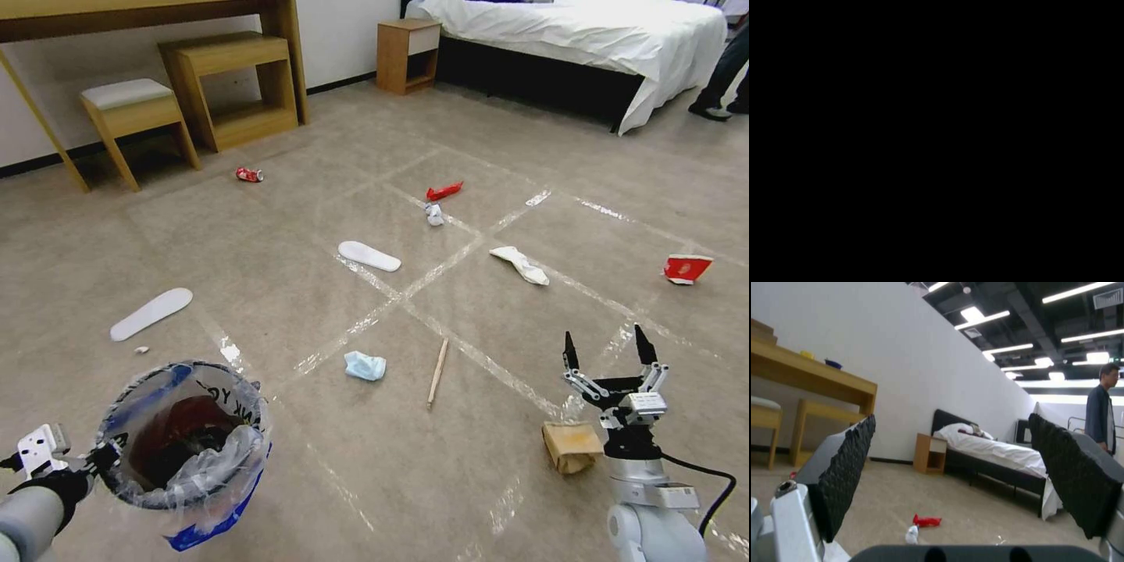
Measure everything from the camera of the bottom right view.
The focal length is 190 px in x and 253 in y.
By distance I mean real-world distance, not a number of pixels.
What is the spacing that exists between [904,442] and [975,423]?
188.6cm

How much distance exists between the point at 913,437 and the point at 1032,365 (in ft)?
19.473

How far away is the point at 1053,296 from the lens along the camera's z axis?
175.69 inches

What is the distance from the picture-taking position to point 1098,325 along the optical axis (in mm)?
5185

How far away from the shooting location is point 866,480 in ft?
6.003

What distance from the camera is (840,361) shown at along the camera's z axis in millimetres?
2306

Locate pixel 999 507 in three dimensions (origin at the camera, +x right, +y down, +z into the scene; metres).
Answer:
(0.657, 0.690, 2.042)

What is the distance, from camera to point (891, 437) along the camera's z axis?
9.356 ft

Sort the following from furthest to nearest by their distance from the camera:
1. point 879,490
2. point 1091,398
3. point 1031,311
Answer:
point 1031,311
point 1091,398
point 879,490

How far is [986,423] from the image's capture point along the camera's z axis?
14.904 ft

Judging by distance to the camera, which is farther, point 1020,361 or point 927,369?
point 1020,361

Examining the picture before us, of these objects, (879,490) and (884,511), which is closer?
(884,511)

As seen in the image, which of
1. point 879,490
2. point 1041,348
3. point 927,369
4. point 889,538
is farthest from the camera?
point 1041,348

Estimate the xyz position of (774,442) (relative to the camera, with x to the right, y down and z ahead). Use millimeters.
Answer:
(-1310, 124, 1504)

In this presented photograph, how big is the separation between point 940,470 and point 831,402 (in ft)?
5.380

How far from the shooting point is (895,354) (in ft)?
9.221

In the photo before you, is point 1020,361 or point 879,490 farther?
point 1020,361

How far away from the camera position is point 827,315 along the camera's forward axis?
7.172 ft

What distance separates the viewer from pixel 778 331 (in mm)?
1908

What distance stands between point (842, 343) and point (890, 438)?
1137mm

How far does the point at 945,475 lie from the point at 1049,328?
4.869 m

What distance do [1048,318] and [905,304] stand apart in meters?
4.510

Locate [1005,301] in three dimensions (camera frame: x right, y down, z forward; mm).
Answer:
(1800, -2402, 5015)
